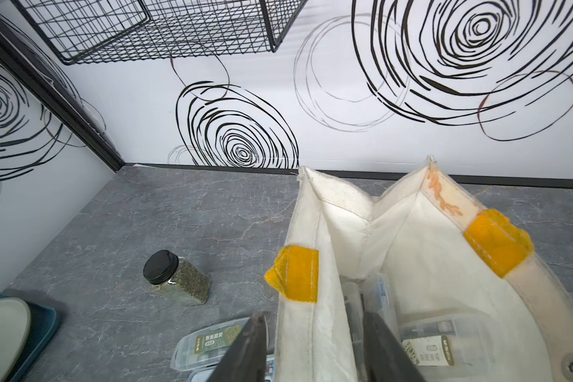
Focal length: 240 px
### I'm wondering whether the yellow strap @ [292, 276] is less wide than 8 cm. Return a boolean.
True

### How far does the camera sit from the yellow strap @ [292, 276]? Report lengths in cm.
18.2 cm

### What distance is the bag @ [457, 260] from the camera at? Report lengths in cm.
22.4 cm

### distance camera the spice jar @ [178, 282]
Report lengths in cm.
33.7 cm

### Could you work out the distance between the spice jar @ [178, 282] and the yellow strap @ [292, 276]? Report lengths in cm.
24.2 cm

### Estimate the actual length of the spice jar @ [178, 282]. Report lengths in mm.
105 mm

